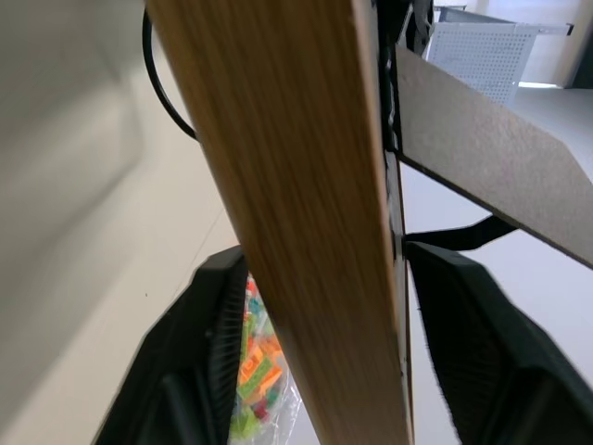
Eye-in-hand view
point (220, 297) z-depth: 8.0 cm
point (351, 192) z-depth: 6.6 cm
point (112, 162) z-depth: 23.1 cm
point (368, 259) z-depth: 7.1 cm
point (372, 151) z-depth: 6.2 cm
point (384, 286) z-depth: 7.4 cm
